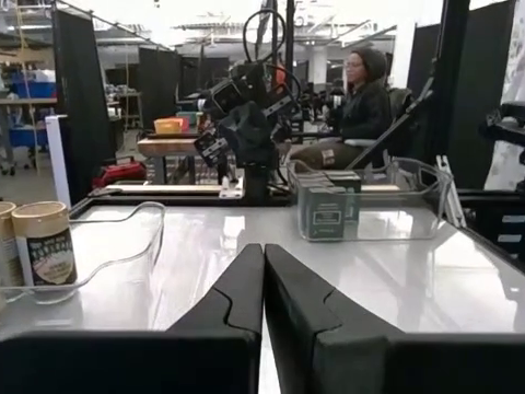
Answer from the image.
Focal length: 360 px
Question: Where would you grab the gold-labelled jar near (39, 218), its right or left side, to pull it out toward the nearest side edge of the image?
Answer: Left

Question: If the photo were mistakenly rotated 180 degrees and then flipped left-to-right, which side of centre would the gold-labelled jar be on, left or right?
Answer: Left

